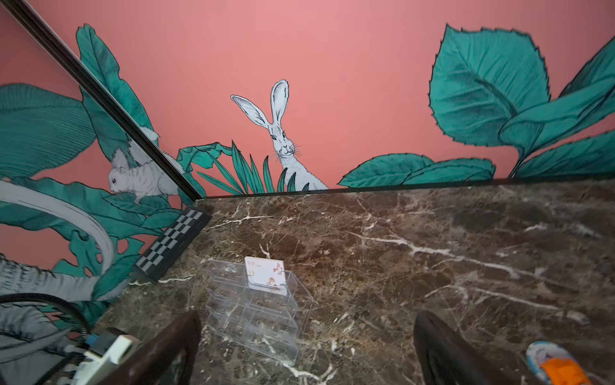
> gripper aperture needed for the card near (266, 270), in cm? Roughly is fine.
5 cm
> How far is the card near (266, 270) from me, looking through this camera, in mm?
369 mm
